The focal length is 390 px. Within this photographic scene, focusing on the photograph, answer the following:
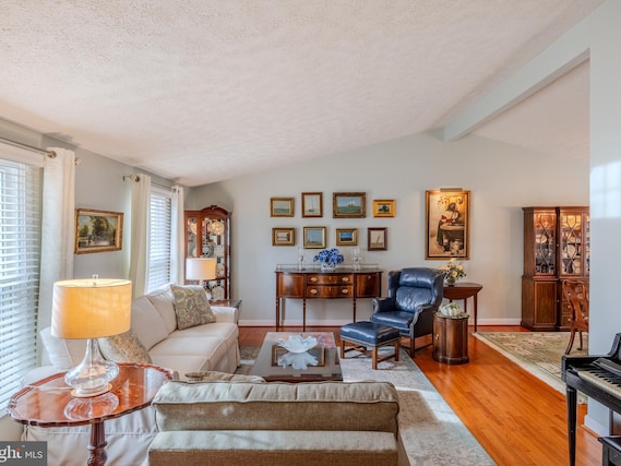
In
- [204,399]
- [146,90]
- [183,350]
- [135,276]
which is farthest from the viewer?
[135,276]

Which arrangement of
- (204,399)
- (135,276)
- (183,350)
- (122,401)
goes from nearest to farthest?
(204,399), (122,401), (183,350), (135,276)

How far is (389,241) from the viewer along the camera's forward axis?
6.12 meters

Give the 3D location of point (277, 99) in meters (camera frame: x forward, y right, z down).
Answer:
(3.19, -0.26, -1.08)

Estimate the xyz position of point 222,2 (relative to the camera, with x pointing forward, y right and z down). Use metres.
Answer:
(1.74, -0.39, -1.02)

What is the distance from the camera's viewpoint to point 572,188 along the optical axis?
238 inches

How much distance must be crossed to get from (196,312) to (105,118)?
2175 millimetres

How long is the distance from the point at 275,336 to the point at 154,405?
116 inches

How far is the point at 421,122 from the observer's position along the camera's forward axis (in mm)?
5409

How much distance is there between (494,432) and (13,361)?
3.38m

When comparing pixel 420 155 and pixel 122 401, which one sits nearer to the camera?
pixel 122 401

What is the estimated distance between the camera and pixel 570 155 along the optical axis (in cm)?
599

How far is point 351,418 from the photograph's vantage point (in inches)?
56.1

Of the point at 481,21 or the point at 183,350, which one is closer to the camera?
the point at 481,21

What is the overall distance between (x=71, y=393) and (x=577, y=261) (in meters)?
6.39

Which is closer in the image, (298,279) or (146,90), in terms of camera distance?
(146,90)

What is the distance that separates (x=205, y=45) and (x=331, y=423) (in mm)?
1892

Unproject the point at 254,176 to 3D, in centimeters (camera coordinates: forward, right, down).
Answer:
(614, -87, -89)

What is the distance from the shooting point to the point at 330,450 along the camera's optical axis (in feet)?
4.33

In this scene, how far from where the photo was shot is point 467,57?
3281 millimetres

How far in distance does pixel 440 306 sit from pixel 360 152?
8.82ft

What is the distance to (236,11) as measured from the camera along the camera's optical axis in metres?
1.83

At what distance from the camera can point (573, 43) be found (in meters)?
3.05
